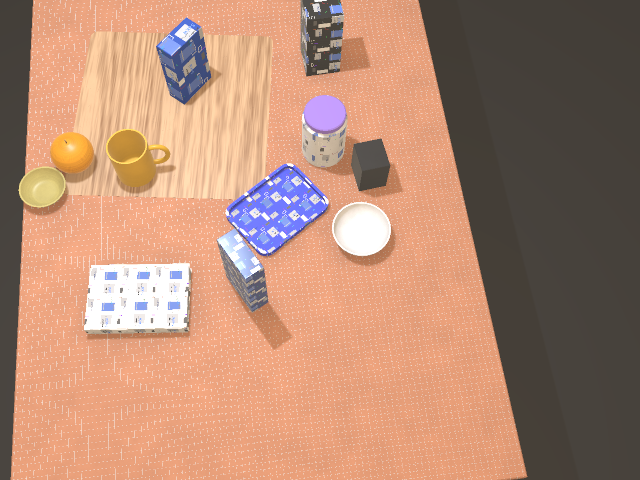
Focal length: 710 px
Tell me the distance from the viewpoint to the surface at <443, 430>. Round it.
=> About 1.3 m
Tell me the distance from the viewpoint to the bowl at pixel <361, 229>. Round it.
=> About 1.4 m
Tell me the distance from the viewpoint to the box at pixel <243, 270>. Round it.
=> About 1.2 m
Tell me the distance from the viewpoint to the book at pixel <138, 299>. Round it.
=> About 1.3 m
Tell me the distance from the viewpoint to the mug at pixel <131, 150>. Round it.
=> About 1.5 m
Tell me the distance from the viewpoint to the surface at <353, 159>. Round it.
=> About 1.4 m
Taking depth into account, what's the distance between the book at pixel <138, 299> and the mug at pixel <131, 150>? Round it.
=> About 0.3 m
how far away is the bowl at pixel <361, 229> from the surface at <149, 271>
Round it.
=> About 0.4 m
